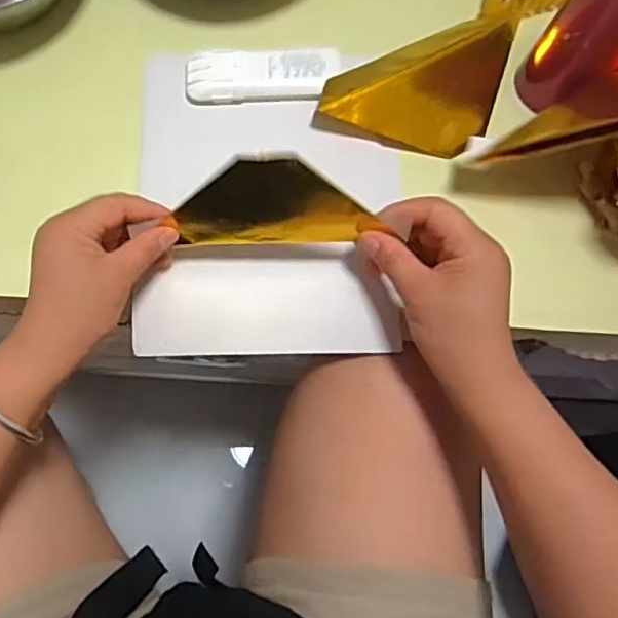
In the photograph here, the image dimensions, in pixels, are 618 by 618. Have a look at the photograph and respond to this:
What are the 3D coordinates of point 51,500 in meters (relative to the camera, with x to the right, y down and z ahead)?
(-0.204, 0.149, 0.458)

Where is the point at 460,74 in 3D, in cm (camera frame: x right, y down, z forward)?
(11.3, -18.8, 50.0)

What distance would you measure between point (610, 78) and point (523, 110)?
0.063m

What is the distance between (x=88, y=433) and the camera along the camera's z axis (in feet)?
2.813

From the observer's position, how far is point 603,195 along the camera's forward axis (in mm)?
493

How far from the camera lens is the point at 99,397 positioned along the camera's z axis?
0.864 m

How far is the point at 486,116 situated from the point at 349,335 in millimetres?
214

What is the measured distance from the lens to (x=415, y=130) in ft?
1.613

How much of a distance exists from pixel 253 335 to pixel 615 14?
32.6cm

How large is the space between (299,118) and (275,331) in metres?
0.176

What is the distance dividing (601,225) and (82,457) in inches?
27.84

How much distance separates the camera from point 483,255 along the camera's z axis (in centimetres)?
39.1

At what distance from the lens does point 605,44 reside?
45.5cm

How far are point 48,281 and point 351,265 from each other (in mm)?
214

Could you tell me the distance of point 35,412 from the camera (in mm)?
355

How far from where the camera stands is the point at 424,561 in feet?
1.449

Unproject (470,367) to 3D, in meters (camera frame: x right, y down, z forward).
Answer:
(0.090, 0.032, 0.392)

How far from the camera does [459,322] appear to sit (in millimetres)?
392
